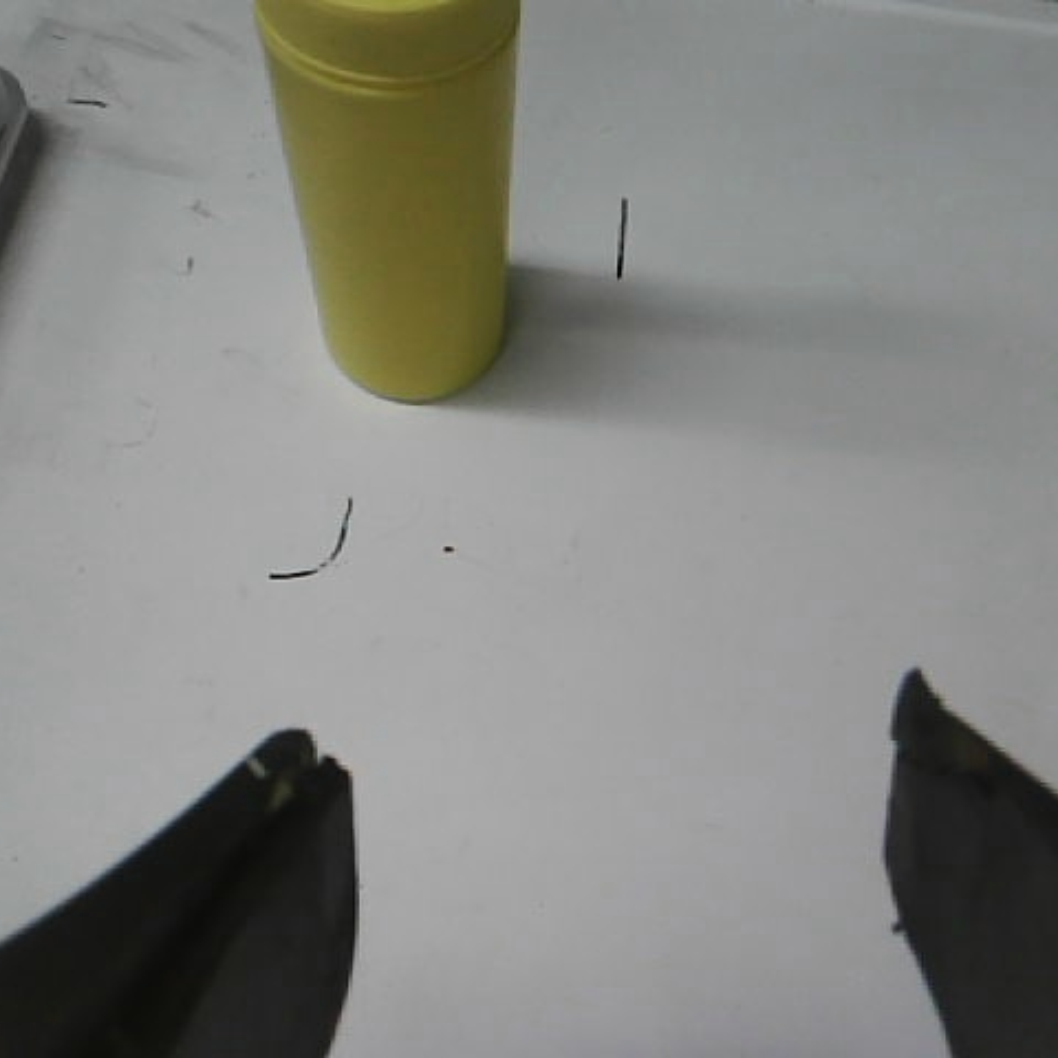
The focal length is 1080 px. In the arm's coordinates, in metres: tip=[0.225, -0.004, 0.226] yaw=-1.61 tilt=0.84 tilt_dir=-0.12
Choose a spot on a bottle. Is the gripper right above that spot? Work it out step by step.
Bottle: at (395, 89)
Where the gripper would land: (553, 971)
Error right in the image ≈ -0.042 m
Error up in the image ≈ 0.177 m
Image right, in the arm's axes = (cos(yaw), sin(yaw)) = (cos(-1.61), sin(-1.61)) = (-0.039, -0.999)
Image up, in the arm's axes = (-sin(yaw), cos(yaw)) = (0.999, -0.039)
Move = error right × image right + error up × image up = -0.042 × (-0.039, -0.999) + 0.177 × (0.999, -0.039) = (0.178, 0.035) m
New position = tip + move = (0.225, -0.004) + (0.178, 0.035) = (0.403, 0.031) m
Length of the move = √(0.178² + 0.035²) = 0.181 m
Lined up (within 0.02 m)? 0.181 ≥ 0.02, so no
